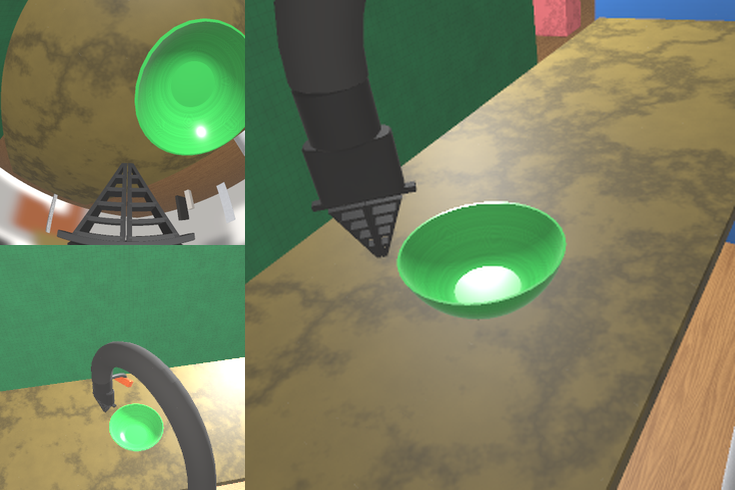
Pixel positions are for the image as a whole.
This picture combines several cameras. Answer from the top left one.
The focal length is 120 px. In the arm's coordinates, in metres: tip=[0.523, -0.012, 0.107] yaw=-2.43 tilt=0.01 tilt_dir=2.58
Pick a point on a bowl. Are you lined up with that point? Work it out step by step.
Bowl: at (198, 87)
Spot straight below the gripper: (128, 104)
Gap right in the picture: about 0.107 m
Gap up in the picture: about 0.043 m
Picture right, in the arm's axes = (cos(yaw), sin(yaw)) = (cos(-2.43), sin(-2.43)) = (-0.757, -0.653)
Picture up, in the arm's axes = (-sin(yaw), cos(yaw)) = (0.653, -0.757)
Move = gap right * picture right + gap up * picture up = 0.107 * (-0.757, -0.653) + 0.043 * (0.653, -0.757) = (-0.053, -0.102) m
New position = tip + move = (0.523, -0.012) + (-0.053, -0.102) = (0.470, -0.114) m
Distance to move = sqrt((-0.053)^2 + (-0.102)^2) = 0.115 m
Lined up (within 0.02 m)? 0.115 >= 0.02, so no
